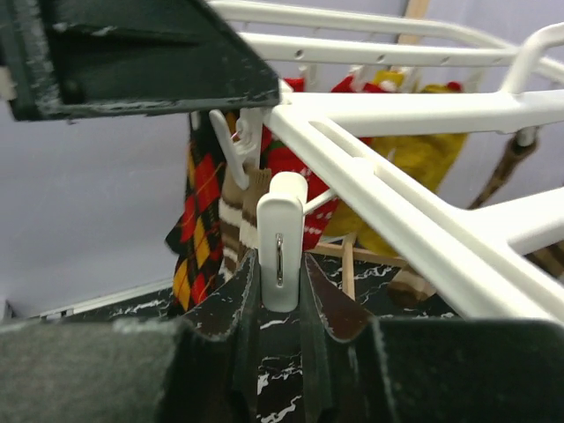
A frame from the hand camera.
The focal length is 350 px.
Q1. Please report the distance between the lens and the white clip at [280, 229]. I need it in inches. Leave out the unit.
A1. 4.5

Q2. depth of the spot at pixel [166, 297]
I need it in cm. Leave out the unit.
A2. 62.5

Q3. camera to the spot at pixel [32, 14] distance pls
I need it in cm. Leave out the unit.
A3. 8.8

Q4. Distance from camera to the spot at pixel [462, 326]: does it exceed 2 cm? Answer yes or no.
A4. Yes

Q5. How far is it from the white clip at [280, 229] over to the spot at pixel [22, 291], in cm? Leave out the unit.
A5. 65.6

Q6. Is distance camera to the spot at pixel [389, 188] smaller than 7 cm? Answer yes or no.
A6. No

